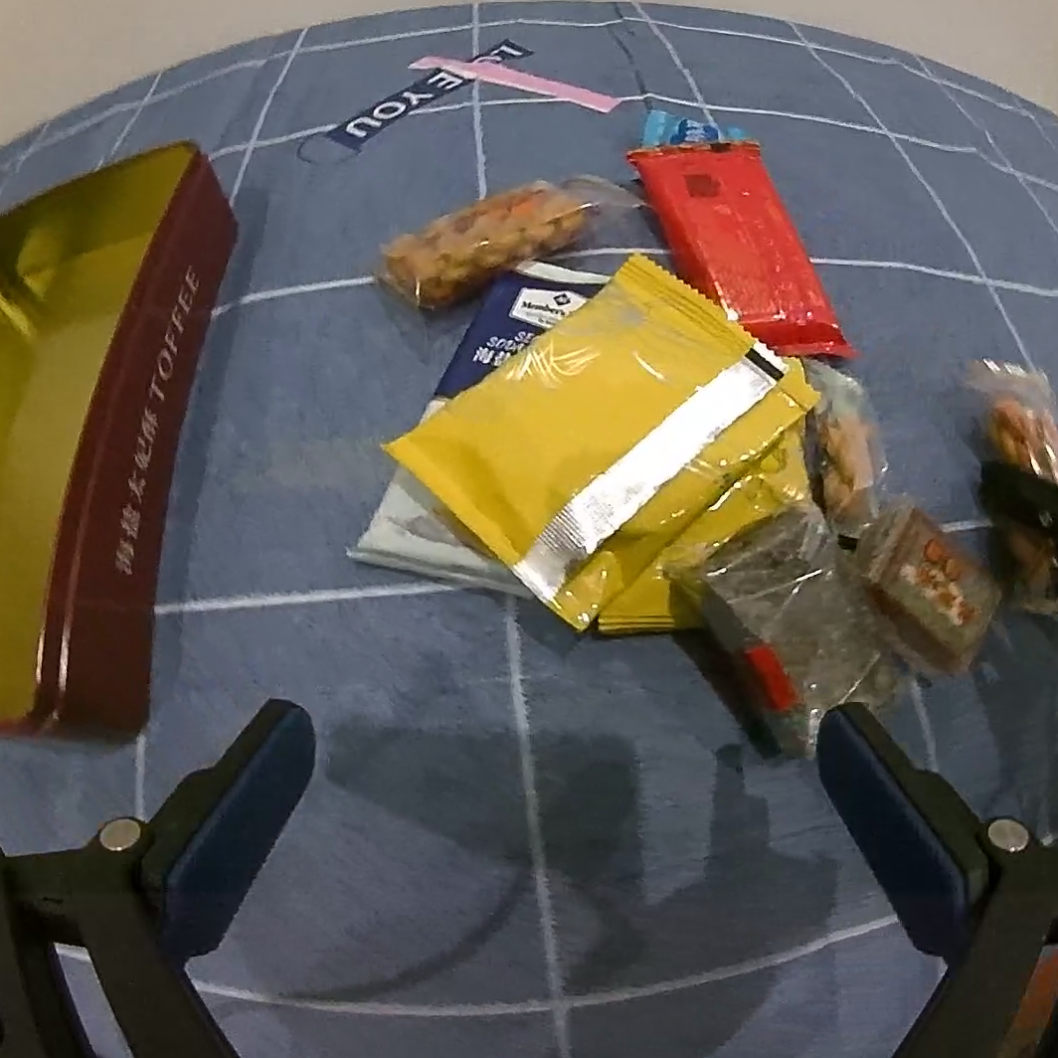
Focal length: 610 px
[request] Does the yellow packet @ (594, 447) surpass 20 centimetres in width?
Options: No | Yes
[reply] No
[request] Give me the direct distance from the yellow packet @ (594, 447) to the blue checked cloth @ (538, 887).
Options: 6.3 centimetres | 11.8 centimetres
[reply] 11.8 centimetres
